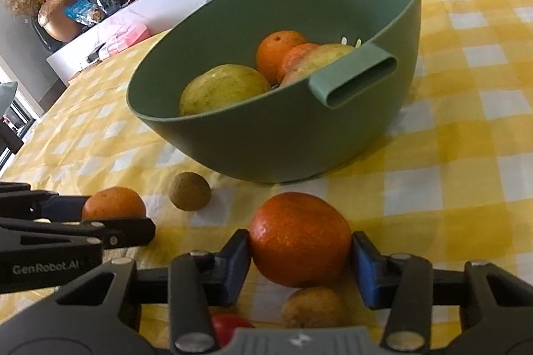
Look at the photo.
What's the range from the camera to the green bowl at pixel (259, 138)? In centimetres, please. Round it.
Roughly 16 cm from the viewpoint.

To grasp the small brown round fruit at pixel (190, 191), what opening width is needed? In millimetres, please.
The small brown round fruit at pixel (190, 191): about 28 mm.

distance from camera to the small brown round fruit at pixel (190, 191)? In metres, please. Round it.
Roughly 0.22 m from the viewpoint.

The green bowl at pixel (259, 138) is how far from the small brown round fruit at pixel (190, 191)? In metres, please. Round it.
Somewhere around 0.08 m.

